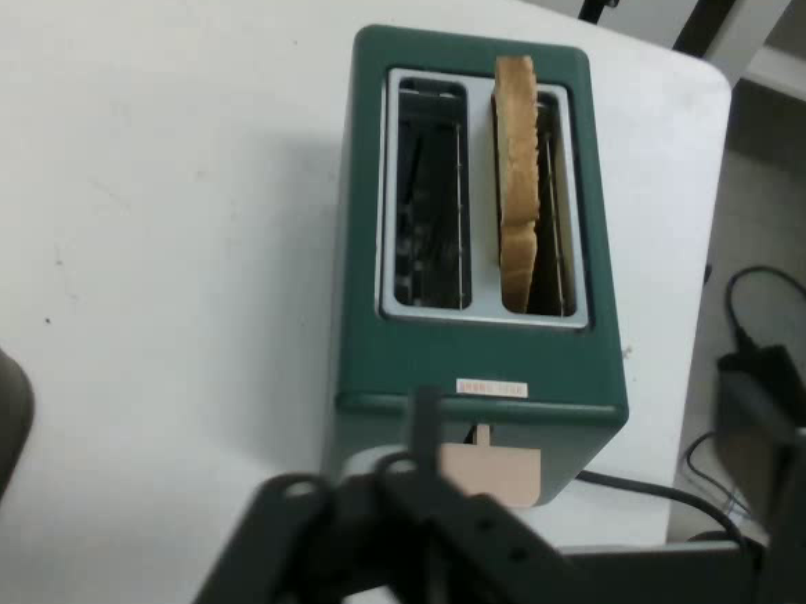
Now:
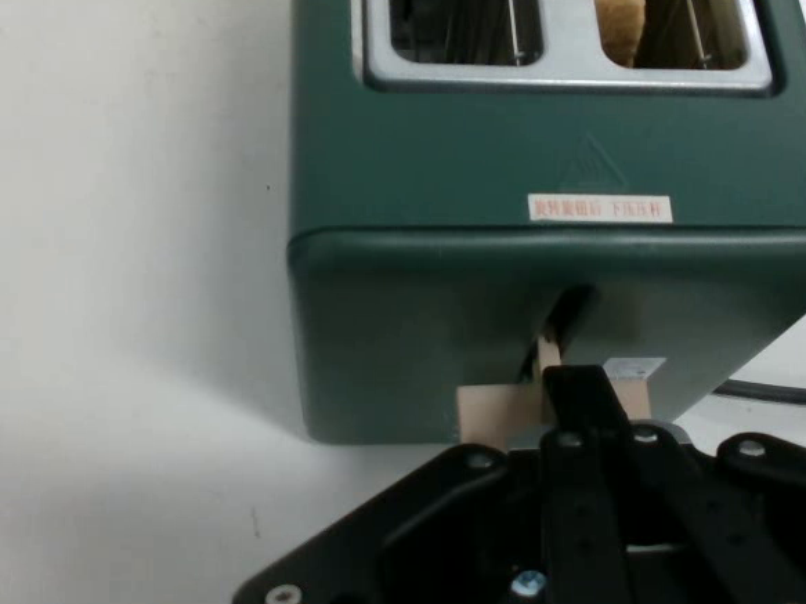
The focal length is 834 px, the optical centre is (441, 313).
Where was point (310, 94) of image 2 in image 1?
[352, 319]
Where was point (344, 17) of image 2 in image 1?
[371, 278]
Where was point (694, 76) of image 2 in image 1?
[547, 319]
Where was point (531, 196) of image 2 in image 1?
[458, 380]
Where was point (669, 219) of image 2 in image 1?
[526, 395]
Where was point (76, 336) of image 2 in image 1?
[173, 419]
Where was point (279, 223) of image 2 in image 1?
[309, 350]
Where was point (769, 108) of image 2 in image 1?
[584, 338]
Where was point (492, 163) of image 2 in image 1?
[441, 361]
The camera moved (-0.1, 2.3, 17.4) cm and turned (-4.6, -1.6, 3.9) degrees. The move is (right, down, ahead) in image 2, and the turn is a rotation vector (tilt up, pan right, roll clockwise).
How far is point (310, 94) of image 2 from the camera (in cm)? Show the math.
In image 1: (352, 319)
Lens distortion: small
Without the rotation = (352, 319) rotated by (4.6, 1.6, -3.9) degrees = (374, 257)
Shift in y = 257 − 94 = 163 px
Pixels from centre = 257 − 313 = -56 px
Depth = (focal length × move down − pixels from centre × move ahead) ÷ shift = (834 × 2.3 − (-56) × 17.4) ÷ 163 = (1918.2 − (-974.4)) ÷ 163 = 2892.6 ÷ 163 = 17.7 cm
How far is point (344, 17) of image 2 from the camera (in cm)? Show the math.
In image 1: (371, 278)
Lens distortion: small
Without the rotation = (371, 278) rotated by (4.6, 1.6, -3.9) degrees = (390, 215)
Shift in y = 215 − 17 = 198 px
Pixels from centre = 215 − 313 = -98 px
Depth = (focal length × move down − pixels from centre × move ahead) ÷ shift = (834 × 2.3 − (-98) × 17.4) ÷ 198 = (1918.2 − (-1705.2)) ÷ 198 = 3623.4 ÷ 198 = 18.3 cm
